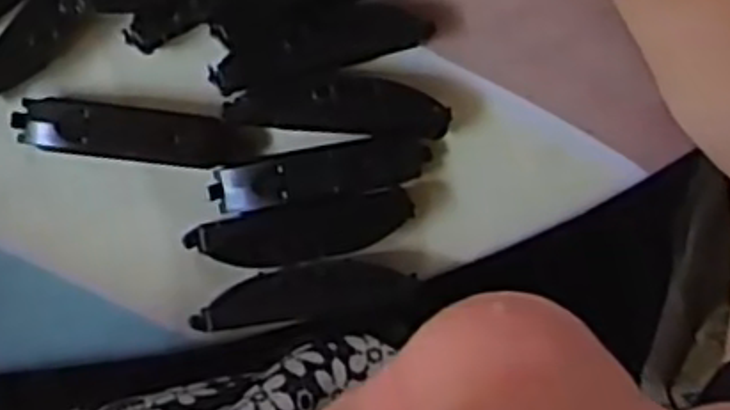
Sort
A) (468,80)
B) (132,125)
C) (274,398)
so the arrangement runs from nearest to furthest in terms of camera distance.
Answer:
(274,398) < (132,125) < (468,80)

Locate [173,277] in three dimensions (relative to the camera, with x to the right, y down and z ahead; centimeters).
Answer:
(-6.9, 2.6, 36.8)

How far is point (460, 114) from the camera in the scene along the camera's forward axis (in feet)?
1.282

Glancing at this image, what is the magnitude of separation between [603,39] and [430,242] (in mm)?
99

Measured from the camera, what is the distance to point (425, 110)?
0.377 meters

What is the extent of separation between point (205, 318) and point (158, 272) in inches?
0.98

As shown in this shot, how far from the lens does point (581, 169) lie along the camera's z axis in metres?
0.404

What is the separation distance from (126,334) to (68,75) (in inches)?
3.75

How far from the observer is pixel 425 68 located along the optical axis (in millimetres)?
385

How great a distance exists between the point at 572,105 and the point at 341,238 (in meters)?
0.108

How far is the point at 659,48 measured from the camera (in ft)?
1.221

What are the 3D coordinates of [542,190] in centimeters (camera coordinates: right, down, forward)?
(6.8, -0.6, 40.2)

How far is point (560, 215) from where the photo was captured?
40.4cm

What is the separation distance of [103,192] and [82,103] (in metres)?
0.034

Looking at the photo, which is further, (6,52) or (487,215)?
(487,215)

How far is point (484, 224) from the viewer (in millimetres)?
397

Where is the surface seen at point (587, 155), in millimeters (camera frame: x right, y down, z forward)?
(86, -19, 403)

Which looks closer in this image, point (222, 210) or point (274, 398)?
point (274, 398)

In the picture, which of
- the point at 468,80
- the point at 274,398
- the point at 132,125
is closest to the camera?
the point at 274,398

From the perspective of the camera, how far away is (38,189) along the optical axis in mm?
359

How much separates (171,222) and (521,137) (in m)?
0.137

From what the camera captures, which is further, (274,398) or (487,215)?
(487,215)

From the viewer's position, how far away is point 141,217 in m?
0.367
